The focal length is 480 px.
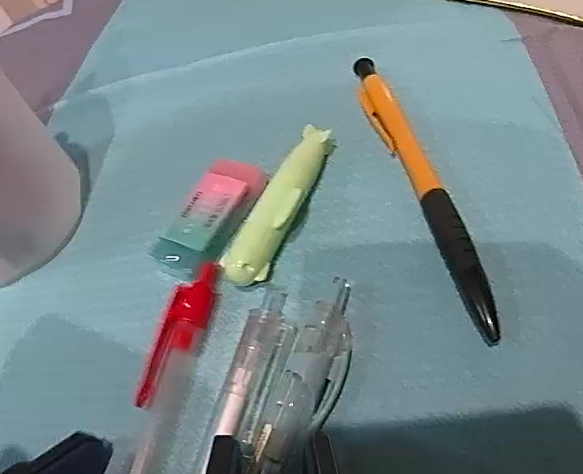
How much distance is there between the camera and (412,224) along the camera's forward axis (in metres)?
0.158

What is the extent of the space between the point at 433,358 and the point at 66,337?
0.428ft

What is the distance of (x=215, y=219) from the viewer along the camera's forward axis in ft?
0.538

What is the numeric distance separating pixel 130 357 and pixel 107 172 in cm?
9.7

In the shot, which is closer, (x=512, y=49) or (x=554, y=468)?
(x=554, y=468)

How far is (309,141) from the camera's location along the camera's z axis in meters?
0.177

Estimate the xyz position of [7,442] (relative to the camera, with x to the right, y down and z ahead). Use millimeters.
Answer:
(-106, 72, 145)

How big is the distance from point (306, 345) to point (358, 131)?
9.2 centimetres

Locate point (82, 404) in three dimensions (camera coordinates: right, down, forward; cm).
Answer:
(-7.2, 5.5, 14.8)

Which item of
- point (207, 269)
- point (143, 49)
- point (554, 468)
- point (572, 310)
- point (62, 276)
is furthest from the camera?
point (143, 49)

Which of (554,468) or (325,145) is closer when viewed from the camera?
(554,468)

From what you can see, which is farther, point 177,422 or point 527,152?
point 527,152

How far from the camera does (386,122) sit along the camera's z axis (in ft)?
0.589

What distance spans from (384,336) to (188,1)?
265 mm

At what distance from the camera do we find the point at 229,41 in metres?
0.249

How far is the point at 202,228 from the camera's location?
6.43 inches

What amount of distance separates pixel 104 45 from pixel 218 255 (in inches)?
8.39

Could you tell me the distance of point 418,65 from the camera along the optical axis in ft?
0.667

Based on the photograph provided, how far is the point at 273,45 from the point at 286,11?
36mm

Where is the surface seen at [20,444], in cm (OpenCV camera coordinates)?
(-9.9, 7.1, 14.4)

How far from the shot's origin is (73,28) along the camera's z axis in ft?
1.086

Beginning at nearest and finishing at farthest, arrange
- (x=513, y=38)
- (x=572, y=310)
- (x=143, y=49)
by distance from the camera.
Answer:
(x=572, y=310) < (x=513, y=38) < (x=143, y=49)

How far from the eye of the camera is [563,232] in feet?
0.472
